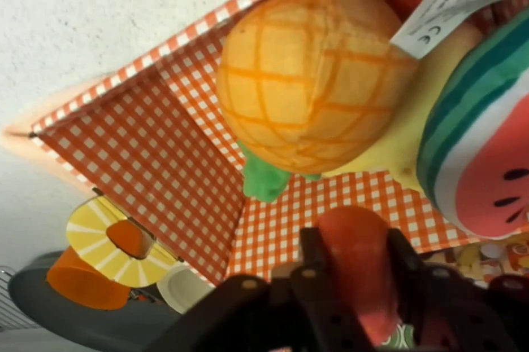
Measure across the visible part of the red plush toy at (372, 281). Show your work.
Physical size ~ 5.1 cm
Edge pixels: (345, 206), (392, 333)
Size in pixels = sqrt((392 - 345)**2 + (333 - 206)**2) = 135 px
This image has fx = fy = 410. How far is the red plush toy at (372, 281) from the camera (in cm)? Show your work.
Depth = focal length * physical size / size in pixels = 410 * 5.1 / 135 = 15.5 cm
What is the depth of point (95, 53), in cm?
30.5
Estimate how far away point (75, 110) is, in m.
0.217
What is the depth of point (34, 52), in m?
0.313
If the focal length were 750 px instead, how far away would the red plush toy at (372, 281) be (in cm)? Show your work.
Depth = focal length * physical size / size in pixels = 750 * 5.1 / 135 = 28.3 cm
